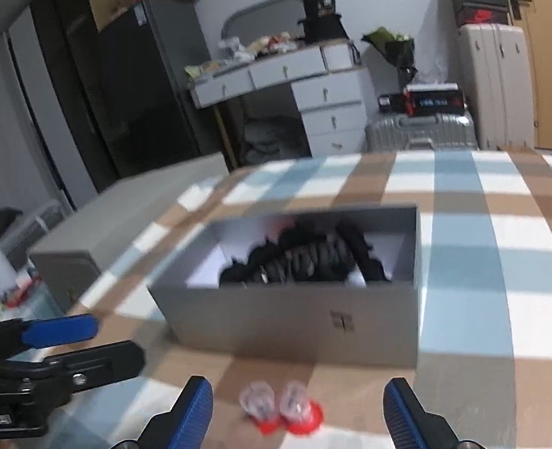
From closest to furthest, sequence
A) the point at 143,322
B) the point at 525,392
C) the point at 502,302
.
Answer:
the point at 525,392 → the point at 502,302 → the point at 143,322

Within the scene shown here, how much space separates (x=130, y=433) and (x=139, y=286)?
209 millimetres

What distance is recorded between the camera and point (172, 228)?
1.676 ft

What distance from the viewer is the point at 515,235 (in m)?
0.252

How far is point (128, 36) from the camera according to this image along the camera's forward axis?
1.721m

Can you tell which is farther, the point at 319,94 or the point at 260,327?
the point at 319,94

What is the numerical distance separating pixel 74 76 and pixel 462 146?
2660 mm

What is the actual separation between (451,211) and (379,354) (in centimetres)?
21.6

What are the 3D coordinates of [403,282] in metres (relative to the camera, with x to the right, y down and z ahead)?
(0.099, 0.042, 0.241)

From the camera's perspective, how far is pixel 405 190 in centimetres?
39.5

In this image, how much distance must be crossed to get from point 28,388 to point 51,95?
3162 mm

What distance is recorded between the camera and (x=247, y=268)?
22.6 centimetres

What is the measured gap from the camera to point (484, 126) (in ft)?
4.107

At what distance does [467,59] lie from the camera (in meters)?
1.256

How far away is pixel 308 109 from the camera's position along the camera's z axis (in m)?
1.639

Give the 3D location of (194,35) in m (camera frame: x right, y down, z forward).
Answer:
(-0.564, -1.323, 1.969)

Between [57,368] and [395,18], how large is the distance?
6.874 feet

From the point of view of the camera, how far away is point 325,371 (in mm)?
190

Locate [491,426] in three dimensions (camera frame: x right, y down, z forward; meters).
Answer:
(0.111, 0.097, 0.120)

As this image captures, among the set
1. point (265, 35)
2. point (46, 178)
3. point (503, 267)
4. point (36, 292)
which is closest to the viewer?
point (503, 267)

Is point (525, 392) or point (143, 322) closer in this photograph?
point (525, 392)

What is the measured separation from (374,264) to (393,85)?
184.7 centimetres

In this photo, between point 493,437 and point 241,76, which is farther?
point 241,76
